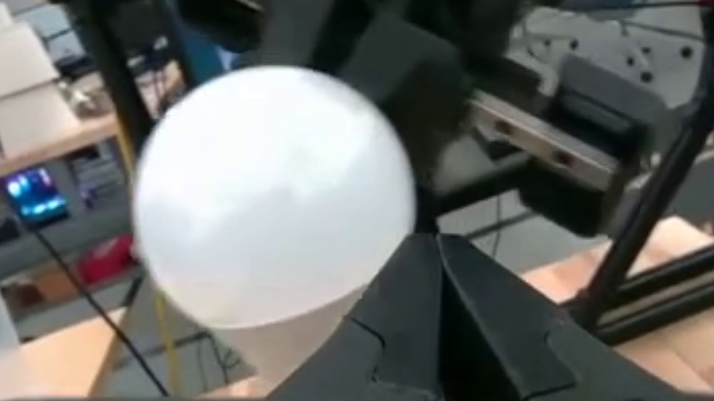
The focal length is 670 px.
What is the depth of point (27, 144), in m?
2.135
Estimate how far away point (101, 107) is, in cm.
233.7
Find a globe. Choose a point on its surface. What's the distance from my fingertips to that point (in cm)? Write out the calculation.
Where the fingertips would meet: at (445, 266), depth ~ 11.0 cm
Globe: at (273, 195), depth ~ 12.4 cm
Forward = object depth - fingertip depth = 12.4 - 11.0 = 1.4 cm
Right of the fingertips ~ -3.1 cm
Down from the fingertips ~ -1.1 cm
Total distance = sqrt(forward**2 + right**2 + down**2) = sqrt(1.4**2 + (-3.1)**2 + (-1.1)**2) = 3.6 cm
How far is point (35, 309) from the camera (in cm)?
237.4
